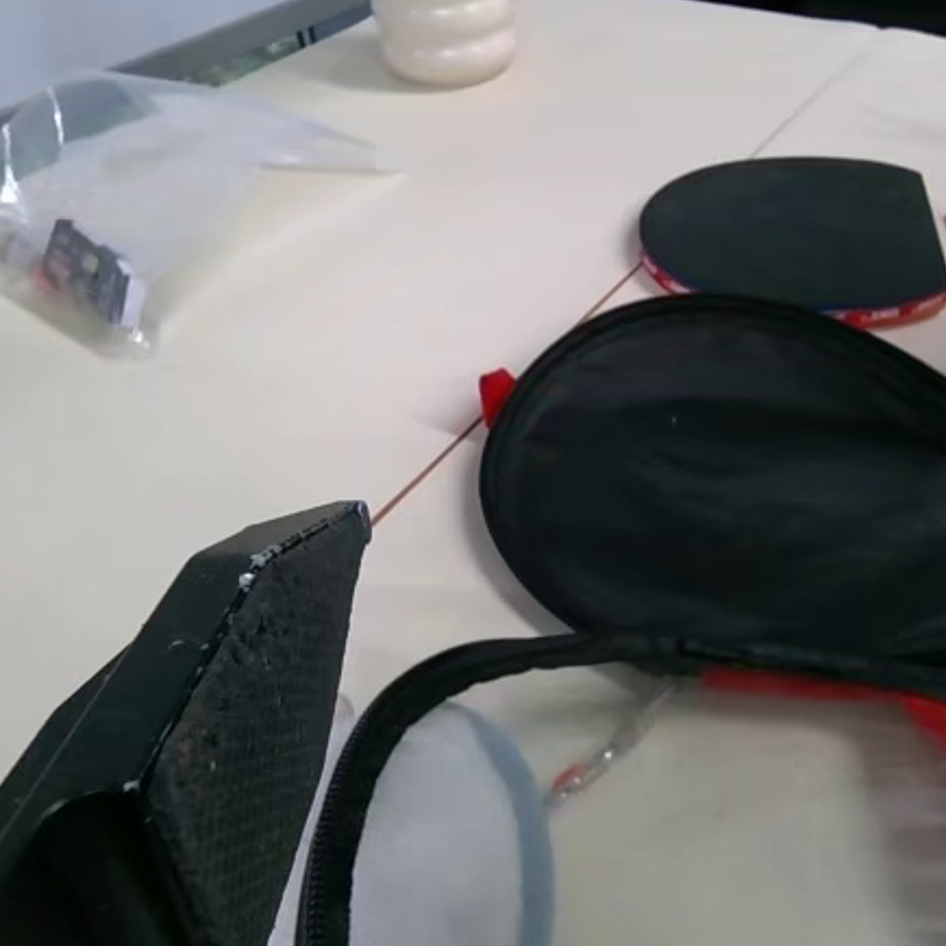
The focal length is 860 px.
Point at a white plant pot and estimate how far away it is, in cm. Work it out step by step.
Pixel: (438, 14)
Edge pixels: (372, 15), (514, 15)
Size in the image = 514 - 372 = 142 px
Physical size ≈ 9.3 cm
Depth = focal length * physical size / size in the image = 860 * 9.3 / 142 = 56.3 cm
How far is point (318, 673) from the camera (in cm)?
8.5
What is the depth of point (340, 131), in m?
0.536
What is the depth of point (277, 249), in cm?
43.2
